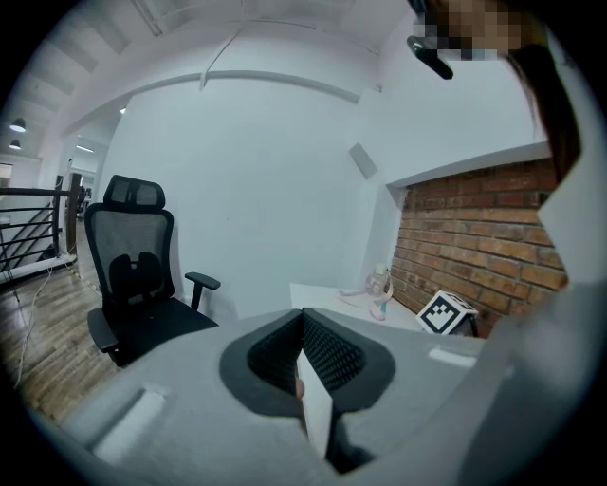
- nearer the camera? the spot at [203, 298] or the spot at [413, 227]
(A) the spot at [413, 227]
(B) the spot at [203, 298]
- (A) the spot at [413, 227]
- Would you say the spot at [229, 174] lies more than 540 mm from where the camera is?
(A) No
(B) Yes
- (B) Yes
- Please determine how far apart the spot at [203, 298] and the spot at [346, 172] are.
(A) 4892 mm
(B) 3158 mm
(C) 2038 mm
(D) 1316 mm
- (D) 1316 mm
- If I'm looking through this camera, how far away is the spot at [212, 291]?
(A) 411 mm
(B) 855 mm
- (B) 855 mm
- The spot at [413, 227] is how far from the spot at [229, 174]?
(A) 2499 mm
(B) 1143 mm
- (B) 1143 mm
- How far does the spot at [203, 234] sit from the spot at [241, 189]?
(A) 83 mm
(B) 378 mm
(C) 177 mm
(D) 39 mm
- (B) 378 mm
